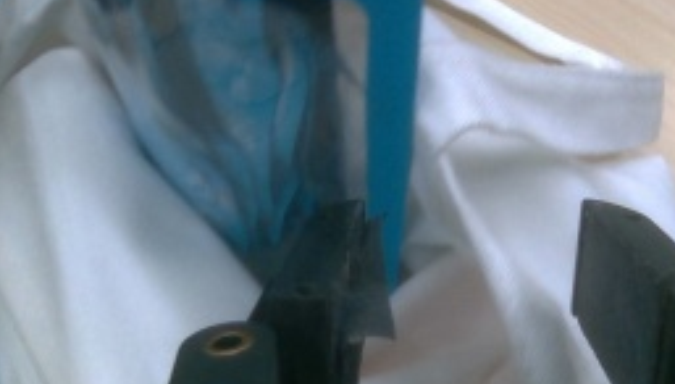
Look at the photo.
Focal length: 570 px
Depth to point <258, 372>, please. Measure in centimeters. 6.4 centimeters
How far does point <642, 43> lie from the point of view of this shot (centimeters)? 31.2 centimeters
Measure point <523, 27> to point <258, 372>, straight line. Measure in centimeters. 30.4 centimeters
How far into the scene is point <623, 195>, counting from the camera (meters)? 0.239 meters
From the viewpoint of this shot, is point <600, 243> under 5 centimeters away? No
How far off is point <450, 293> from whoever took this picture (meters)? 0.209 meters
